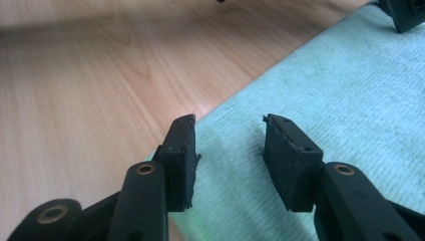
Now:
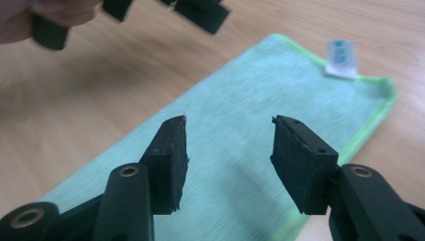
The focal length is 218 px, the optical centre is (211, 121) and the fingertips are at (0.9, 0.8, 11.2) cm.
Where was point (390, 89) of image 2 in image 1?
out of view
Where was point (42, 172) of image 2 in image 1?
[157, 106]
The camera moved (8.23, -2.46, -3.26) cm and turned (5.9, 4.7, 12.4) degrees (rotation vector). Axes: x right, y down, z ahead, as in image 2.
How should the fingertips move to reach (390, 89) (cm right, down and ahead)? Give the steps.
In image 1: out of view, so can't triangulate
Estimated depth: about 16.9 cm
Right of the camera = (x - centre x) * depth / focal length = (390 - 211) * 16.9 / 218 = 13.9 cm
Down from the camera = (y - centre y) * depth / focal length = (89 - 121) * 16.9 / 218 = -2.5 cm
From the fingertips = (right, down, depth) - fingertips = (13.9, -2.5, 16.9) - (0.9, 0.8, 11.2) = (13.0, -3.3, 5.7) cm
Is that point where the fingertips would close? no
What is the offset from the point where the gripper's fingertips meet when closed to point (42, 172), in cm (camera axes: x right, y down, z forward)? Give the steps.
In image 1: (157, 106)
Lens distortion: small
With the camera's turn undone = (157, 106) rotated by (-5.9, -4.7, -12.4) degrees = (138, 142)
Shift in x = 138 - 42 = 96 px
Pixels from centre = 138 - 211 = -73 px
Depth = (focal length * move right - pixels from centre * move ahead) / shift = (218 * 8.23 - (-73) * (-3.26)) / 96 = (1794.14 - 237.98) / 96 = 1556.16 / 96 = 16.2 cm
Right of the camera = (x - centre x) * depth / focal length = (42 - 211) * 16.2 / 218 = -12.6 cm
Down from the camera = (y - centre y) * depth / focal length = (172 - 121) * 16.2 / 218 = 3.8 cm
From the fingertips = (right, down, depth) - fingertips = (-12.6, 3.8, 16.2) - (0.9, 0.8, 11.2) = (-13.5, 3.0, 5.0) cm
Is that point where the fingertips would close? no
